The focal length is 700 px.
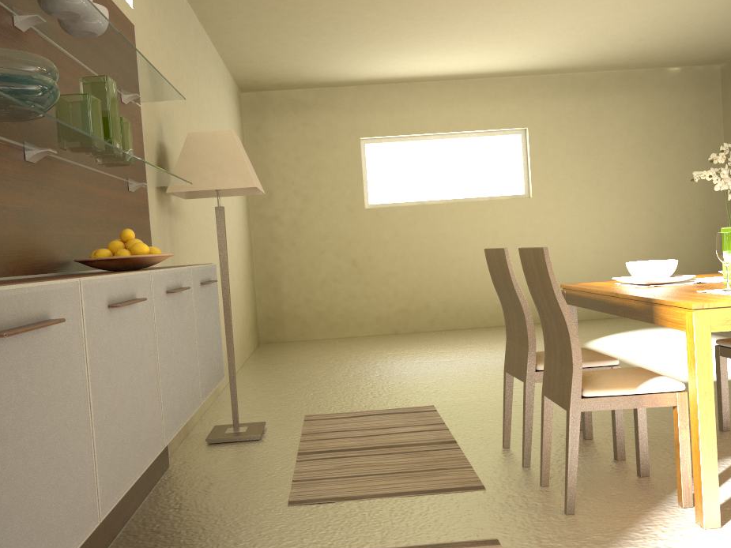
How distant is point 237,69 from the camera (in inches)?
285

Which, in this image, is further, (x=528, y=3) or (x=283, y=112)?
(x=283, y=112)

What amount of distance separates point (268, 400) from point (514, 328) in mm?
2323

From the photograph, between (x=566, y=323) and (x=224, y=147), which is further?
(x=224, y=147)

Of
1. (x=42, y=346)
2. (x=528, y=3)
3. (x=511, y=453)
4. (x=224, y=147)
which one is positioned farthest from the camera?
(x=528, y=3)

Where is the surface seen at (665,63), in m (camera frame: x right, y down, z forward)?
(3.53, -2.49, 8.28)

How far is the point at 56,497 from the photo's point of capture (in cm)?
138

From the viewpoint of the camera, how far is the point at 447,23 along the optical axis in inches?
244

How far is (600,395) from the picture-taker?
104 inches

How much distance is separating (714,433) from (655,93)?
23.1 ft

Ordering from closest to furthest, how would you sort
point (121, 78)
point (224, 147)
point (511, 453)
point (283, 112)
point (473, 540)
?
point (473, 540) → point (121, 78) → point (511, 453) → point (224, 147) → point (283, 112)

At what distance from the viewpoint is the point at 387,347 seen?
7373 millimetres

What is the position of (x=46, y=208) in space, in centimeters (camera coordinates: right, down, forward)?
(-104, -21, 227)

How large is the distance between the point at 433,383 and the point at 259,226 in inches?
148

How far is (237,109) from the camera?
25.6 feet

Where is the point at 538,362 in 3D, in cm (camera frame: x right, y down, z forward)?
(80, 41, 326)

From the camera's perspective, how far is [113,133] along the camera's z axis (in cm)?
235

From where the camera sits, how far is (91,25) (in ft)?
7.41

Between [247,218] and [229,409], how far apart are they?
357cm

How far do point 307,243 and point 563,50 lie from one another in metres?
3.56

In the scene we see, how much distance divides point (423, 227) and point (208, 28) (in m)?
3.57

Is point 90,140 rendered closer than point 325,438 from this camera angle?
Yes

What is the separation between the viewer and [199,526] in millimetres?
2785
